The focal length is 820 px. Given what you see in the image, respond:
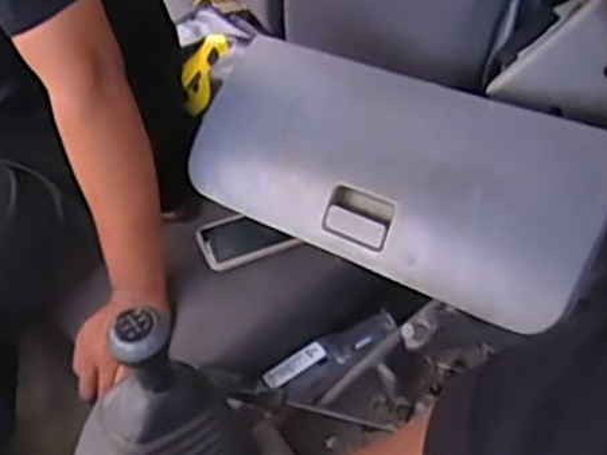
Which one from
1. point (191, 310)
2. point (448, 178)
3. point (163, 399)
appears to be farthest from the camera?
point (191, 310)

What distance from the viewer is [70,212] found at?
985mm

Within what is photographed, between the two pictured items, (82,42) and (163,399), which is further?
(82,42)

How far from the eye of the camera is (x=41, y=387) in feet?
3.535

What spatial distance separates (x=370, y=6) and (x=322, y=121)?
1.207 ft

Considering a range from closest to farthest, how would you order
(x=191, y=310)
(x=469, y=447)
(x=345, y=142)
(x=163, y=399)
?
(x=469, y=447) → (x=163, y=399) → (x=345, y=142) → (x=191, y=310)

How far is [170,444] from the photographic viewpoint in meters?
0.681

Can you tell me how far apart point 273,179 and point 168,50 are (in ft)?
1.489

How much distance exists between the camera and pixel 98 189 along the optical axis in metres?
0.855

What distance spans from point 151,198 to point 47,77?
0.172 m

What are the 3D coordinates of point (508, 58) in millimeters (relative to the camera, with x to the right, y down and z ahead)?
(217, -180, 865)

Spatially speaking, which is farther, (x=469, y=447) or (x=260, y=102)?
(x=260, y=102)

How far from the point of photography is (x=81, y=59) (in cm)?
79.6

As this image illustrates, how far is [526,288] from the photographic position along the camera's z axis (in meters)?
0.701

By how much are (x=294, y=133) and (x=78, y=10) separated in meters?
0.247

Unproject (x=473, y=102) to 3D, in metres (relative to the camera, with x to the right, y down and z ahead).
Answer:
(0.164, -0.120, 0.787)

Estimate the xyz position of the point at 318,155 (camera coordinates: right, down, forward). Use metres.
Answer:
(0.016, -0.075, 0.858)

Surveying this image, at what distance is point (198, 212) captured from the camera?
997mm

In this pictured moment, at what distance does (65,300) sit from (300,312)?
279 millimetres

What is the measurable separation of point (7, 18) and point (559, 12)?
1.833 ft

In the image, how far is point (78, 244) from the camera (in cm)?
98.7

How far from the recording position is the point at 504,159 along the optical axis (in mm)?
727

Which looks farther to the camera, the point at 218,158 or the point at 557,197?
the point at 218,158
